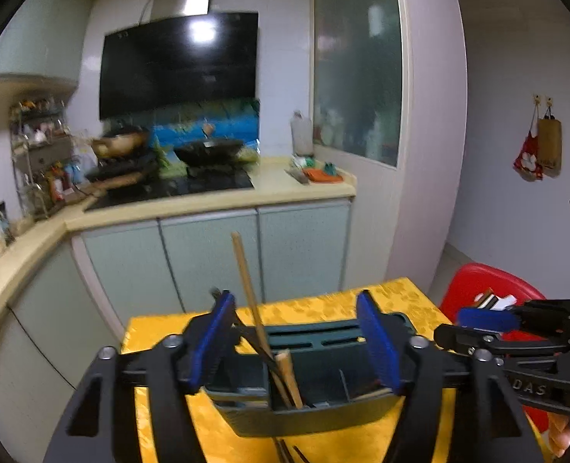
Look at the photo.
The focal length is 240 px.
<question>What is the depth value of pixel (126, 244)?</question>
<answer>Pixel (126, 244) sits about 75.7 centimeters away.</answer>
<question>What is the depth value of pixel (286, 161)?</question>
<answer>Pixel (286, 161) sits about 136.9 centimeters away.</answer>
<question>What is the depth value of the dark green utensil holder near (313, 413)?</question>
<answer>The dark green utensil holder near (313, 413) sits about 18.3 centimeters away.</answer>
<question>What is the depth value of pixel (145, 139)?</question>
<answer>Pixel (145, 139) sits about 86.6 centimeters away.</answer>
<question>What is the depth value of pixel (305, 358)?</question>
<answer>Pixel (305, 358) sits about 20.2 centimeters away.</answer>
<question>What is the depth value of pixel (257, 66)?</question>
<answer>Pixel (257, 66) sits about 108.4 centimeters away.</answer>
